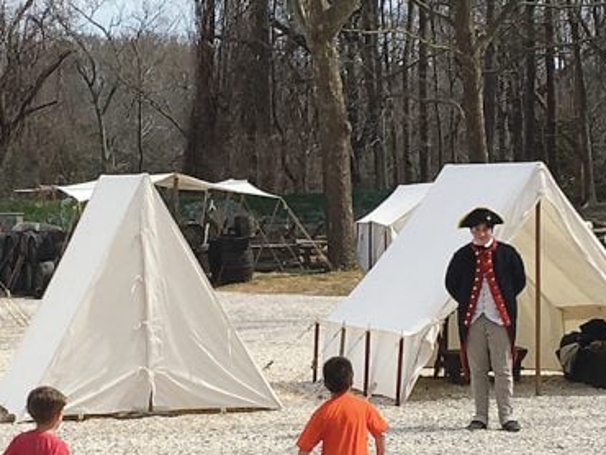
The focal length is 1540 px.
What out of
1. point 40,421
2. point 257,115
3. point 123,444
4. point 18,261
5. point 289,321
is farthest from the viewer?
point 257,115

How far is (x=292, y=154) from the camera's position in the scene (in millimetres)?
50468

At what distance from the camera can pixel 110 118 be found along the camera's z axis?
72643 mm

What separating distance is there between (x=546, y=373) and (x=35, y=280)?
18.4 meters

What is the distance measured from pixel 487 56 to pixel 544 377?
38.0 metres

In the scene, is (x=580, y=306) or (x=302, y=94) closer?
(x=580, y=306)

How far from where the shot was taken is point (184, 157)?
4835cm

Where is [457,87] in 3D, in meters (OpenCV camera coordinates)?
(6.37, -5.76, 63.72)

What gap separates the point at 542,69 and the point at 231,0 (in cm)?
2240

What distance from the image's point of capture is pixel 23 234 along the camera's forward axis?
3263 cm

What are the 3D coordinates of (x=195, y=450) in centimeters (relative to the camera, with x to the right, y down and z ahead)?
(-79, 165, 1128)

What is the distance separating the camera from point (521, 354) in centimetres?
1519

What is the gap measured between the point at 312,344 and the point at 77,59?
44.0 metres

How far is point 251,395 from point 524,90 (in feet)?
140

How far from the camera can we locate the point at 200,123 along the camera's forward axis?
153 feet

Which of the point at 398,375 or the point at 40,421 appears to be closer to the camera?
the point at 40,421

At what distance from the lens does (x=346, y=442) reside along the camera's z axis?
283 inches

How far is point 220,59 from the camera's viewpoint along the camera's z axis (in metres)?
46.3

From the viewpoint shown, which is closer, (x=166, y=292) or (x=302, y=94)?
(x=166, y=292)

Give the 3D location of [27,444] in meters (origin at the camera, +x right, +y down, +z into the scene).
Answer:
(-1.17, 0.92, 6.51)

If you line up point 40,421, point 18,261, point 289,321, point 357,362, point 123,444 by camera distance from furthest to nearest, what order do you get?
point 18,261
point 289,321
point 357,362
point 123,444
point 40,421

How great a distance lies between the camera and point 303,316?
83.1 feet

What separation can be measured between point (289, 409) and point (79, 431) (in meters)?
2.04
